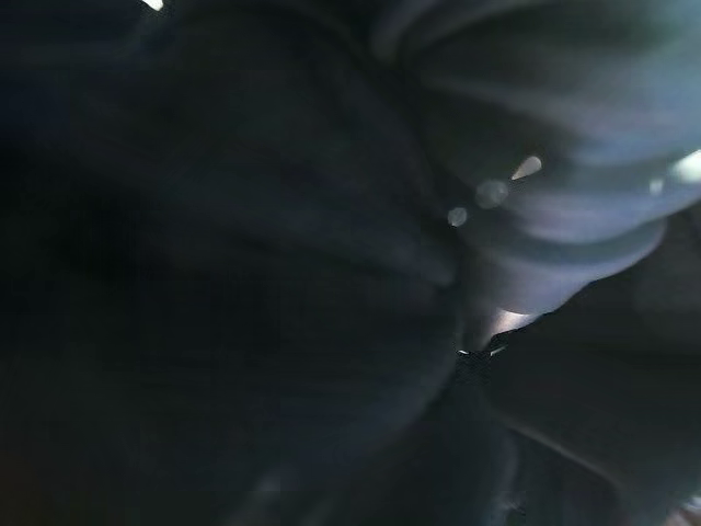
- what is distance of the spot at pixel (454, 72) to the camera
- Approximately 73 millimeters
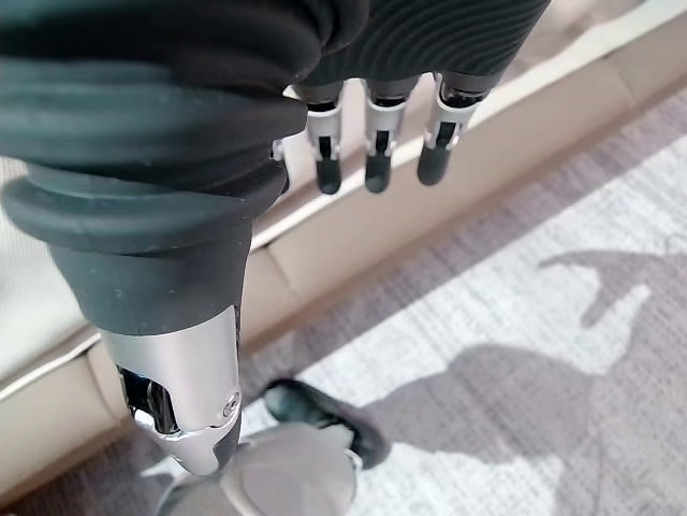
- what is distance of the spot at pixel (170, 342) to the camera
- Approximately 66 millimeters
